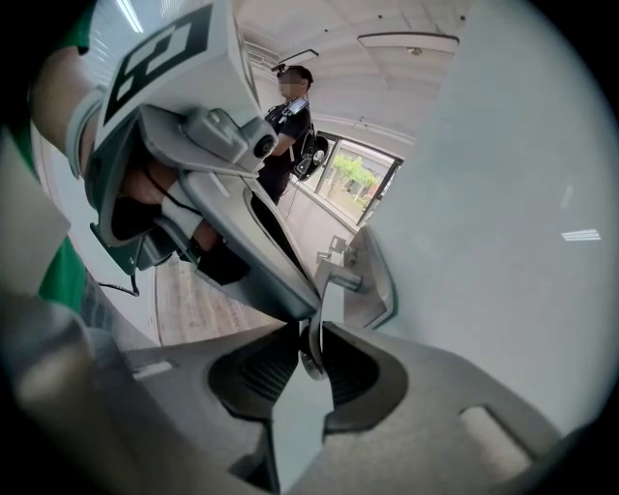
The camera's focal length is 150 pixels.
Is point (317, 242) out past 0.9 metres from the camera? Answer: Yes.
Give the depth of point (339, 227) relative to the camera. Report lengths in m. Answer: Maybe 2.87 metres.
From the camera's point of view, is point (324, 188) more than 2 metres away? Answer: Yes.
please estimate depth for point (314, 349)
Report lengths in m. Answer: Around 0.09 metres.
